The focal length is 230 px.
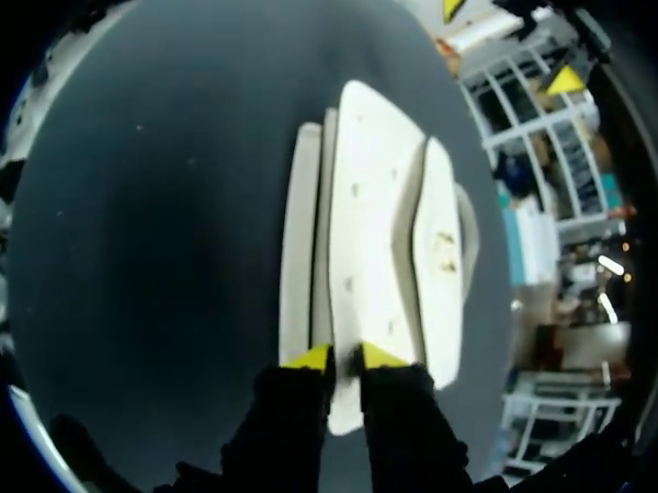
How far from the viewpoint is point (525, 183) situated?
1984 mm

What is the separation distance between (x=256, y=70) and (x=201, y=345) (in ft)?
0.713

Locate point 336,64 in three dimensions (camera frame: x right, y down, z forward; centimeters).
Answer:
(0.4, -21.0, 20.8)

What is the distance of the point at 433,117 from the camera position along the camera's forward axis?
0.294m

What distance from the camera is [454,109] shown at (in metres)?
0.359

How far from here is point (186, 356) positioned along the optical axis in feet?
0.350

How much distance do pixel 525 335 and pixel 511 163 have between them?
2.750 m

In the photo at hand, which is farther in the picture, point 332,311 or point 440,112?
point 440,112

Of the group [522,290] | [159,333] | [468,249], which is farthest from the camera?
[522,290]

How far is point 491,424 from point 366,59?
69.6cm

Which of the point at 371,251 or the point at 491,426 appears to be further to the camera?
the point at 491,426

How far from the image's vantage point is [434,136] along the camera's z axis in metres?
0.279

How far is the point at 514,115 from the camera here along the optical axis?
1.936 metres

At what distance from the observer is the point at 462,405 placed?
0.756 feet

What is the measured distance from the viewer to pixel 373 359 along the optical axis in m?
0.084

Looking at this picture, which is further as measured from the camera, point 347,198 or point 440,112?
point 440,112

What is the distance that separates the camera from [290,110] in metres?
0.168

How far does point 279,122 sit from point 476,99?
4.175m

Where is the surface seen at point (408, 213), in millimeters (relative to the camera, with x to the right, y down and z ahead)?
(50, -21, 140)

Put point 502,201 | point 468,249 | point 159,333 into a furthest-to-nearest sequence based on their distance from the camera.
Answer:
point 502,201 → point 468,249 → point 159,333

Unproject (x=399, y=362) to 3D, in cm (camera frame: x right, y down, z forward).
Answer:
(2.8, 4.6, 8.2)

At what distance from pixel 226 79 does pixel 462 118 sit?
43.7cm

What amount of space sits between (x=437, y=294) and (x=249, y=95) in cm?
20.4
